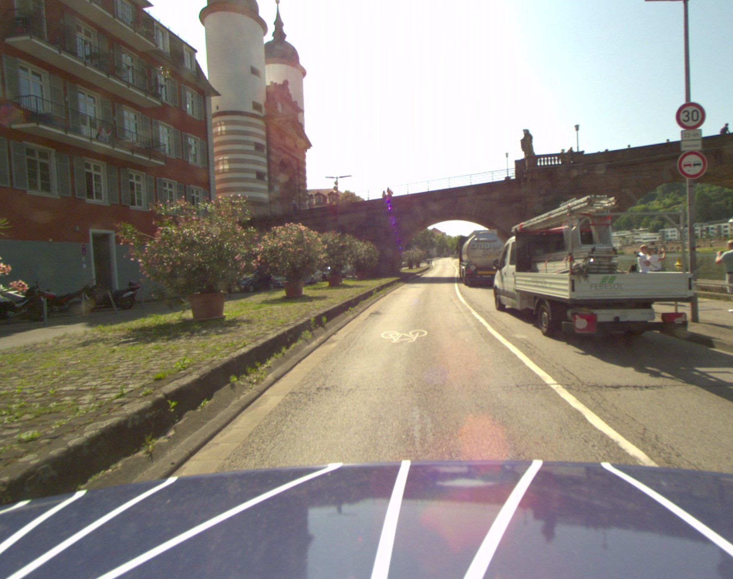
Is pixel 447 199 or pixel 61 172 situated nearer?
pixel 61 172

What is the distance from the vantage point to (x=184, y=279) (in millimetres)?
8568

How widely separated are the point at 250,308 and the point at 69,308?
29.0ft

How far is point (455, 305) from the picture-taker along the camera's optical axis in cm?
1488

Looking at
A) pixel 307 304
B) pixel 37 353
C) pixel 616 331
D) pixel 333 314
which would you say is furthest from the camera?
pixel 307 304

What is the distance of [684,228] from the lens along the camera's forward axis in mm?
5733

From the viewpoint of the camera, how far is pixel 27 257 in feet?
61.6

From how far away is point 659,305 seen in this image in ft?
18.7

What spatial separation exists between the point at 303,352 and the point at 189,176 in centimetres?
2578

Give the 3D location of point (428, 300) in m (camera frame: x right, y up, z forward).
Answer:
(2.95, -0.48, 17.55)

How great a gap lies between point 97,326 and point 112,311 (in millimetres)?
2936

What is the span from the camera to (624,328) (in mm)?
5984

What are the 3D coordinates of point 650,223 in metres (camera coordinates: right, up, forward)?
(4.61, 1.06, 5.76)

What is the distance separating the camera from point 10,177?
18.2 meters

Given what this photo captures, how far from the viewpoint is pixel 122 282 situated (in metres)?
23.4

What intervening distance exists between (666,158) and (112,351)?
3604 centimetres

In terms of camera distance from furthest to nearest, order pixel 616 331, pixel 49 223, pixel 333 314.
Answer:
pixel 49 223 → pixel 333 314 → pixel 616 331

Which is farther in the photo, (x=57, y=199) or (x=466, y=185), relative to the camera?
(x=466, y=185)

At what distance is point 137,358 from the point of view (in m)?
6.19

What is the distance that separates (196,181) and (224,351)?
26.7 metres

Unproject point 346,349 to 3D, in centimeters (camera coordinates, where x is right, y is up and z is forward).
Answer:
(-34, -117, 792)

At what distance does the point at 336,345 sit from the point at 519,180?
2794 centimetres

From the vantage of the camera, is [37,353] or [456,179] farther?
[456,179]
